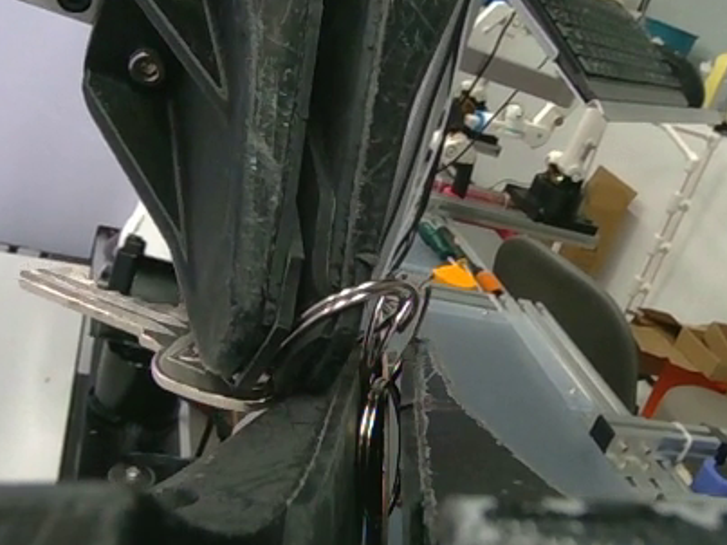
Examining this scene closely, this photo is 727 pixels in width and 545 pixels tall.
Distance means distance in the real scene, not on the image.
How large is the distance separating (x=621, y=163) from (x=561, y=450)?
7.786 ft

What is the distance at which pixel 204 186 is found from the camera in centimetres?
12.2

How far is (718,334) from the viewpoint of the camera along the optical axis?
2278mm

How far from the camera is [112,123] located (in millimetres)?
139

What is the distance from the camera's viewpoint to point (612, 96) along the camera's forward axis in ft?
2.346

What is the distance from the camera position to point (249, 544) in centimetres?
4.5

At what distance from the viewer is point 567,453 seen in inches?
30.29

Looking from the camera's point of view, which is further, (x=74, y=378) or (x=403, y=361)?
(x=74, y=378)

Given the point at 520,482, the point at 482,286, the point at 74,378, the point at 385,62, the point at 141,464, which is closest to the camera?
the point at 520,482

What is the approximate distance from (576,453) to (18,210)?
623 mm

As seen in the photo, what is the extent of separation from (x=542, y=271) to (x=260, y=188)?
1.195 metres

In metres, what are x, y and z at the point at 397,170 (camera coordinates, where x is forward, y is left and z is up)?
(0.112, -0.005, 0.015)

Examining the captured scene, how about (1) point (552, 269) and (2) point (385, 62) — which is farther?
(1) point (552, 269)

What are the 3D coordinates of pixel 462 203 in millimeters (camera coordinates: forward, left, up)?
(1452, -188, 130)

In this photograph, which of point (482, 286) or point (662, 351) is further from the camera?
point (662, 351)

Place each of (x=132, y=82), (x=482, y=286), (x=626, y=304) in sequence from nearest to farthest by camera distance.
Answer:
(x=132, y=82)
(x=482, y=286)
(x=626, y=304)

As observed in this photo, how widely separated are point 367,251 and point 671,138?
2819 mm

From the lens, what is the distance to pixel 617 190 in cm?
284.6

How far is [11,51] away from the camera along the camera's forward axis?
2.486 ft

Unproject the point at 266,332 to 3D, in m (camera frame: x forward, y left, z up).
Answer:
(0.104, 0.012, -0.008)

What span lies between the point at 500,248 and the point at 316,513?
132.4 centimetres

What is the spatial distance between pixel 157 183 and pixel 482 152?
4.669 feet

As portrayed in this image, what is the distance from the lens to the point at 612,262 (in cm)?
289.9
